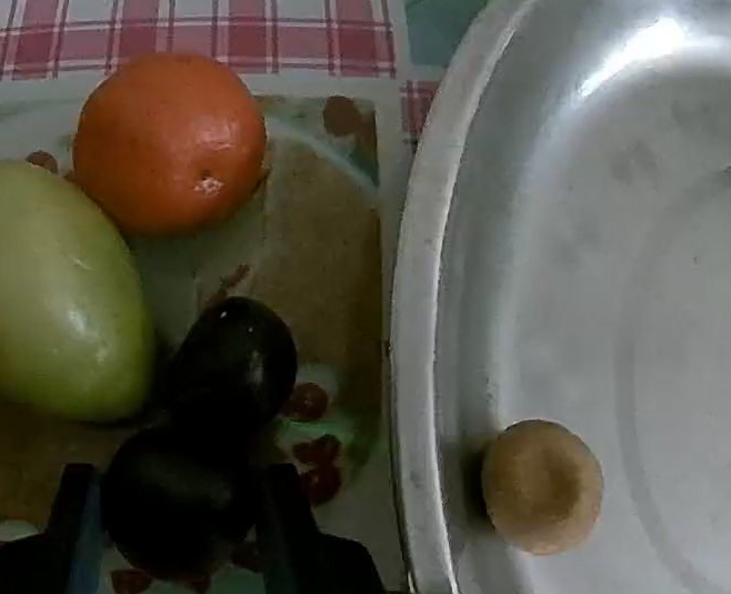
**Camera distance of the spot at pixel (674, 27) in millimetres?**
Around 160mm

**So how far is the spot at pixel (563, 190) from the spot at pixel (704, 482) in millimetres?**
Around 77mm

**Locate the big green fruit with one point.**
(31, 291)

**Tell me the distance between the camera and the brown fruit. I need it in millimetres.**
Around 120mm

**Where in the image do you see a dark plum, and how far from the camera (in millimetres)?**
(176, 513), 107mm

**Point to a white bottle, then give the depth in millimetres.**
I can't tell, because I don't see any white bottle.

